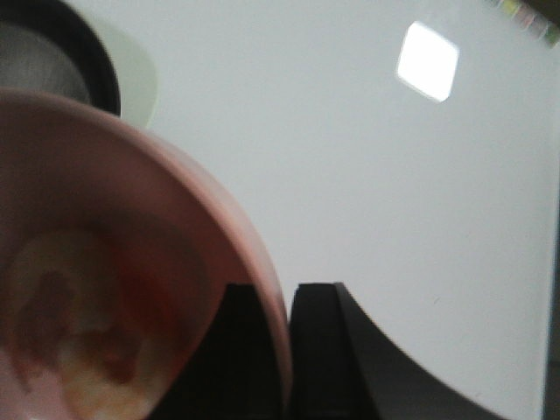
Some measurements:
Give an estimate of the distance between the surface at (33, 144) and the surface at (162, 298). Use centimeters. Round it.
Roughly 7 cm
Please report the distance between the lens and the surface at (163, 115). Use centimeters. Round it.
Roughly 38 cm
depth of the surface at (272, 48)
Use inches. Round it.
Roughly 18 in
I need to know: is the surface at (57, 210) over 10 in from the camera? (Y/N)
N
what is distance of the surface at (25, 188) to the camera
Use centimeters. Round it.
Roughly 14 cm
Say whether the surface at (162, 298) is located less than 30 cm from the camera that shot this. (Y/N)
Y
